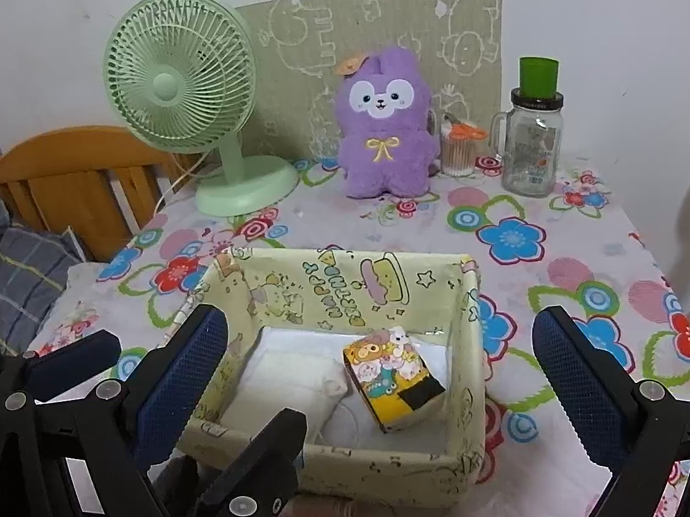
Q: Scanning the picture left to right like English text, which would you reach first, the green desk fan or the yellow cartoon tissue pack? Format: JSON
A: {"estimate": "the green desk fan"}
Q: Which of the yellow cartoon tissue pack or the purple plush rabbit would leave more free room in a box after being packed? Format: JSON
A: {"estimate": "the yellow cartoon tissue pack"}
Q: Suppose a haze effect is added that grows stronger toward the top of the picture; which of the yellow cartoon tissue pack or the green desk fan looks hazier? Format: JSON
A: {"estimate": "the green desk fan"}
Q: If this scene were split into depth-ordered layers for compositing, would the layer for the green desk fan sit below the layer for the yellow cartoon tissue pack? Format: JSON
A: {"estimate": "yes"}
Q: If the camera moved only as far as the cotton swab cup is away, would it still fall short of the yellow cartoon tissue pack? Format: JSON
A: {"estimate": "no"}
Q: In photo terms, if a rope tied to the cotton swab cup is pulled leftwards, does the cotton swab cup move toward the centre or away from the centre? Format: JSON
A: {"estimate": "toward the centre"}
